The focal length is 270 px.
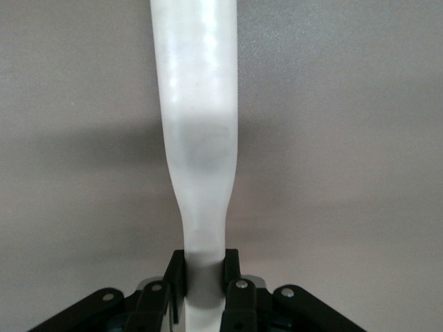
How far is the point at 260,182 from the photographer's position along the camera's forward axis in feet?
0.636

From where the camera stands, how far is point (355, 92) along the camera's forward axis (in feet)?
0.574

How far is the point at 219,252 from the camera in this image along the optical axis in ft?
0.498

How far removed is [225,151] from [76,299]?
19.6cm

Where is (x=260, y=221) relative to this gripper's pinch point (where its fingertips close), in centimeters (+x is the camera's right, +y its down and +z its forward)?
(3.9, -1.9, 3.9)

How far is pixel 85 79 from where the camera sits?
17.5 centimetres

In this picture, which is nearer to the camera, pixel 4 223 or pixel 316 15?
pixel 316 15

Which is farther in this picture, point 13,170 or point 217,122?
point 13,170

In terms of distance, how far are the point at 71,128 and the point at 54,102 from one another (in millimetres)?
19

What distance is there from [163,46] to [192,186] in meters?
0.070

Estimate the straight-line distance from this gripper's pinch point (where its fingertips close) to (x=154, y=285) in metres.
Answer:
0.051

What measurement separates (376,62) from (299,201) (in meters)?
0.105

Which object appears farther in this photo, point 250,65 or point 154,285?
point 250,65

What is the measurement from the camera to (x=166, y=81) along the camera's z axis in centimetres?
12.9

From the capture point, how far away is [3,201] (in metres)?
0.201

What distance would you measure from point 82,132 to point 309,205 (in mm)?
170

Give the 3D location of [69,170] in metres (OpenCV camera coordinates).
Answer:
(-0.112, 0.002, 0.193)

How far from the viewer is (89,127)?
0.604ft

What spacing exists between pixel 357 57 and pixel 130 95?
0.149 meters

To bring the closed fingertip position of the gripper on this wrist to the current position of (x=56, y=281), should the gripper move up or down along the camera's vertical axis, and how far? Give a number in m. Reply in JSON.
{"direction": "down", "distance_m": 0.036}

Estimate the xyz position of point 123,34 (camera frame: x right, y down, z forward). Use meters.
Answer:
(-0.063, -0.083, 0.167)

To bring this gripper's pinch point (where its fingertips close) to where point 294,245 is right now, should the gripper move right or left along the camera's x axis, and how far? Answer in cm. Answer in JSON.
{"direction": "right", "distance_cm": 6.6}

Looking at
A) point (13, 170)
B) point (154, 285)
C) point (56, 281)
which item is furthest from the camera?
point (56, 281)

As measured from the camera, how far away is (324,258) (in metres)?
0.212

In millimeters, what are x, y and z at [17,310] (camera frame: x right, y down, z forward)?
(-178, 124, 230)

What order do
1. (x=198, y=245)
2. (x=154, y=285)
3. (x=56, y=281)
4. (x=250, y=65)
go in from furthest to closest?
(x=56, y=281) > (x=250, y=65) > (x=198, y=245) > (x=154, y=285)

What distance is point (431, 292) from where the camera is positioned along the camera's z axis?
0.220m
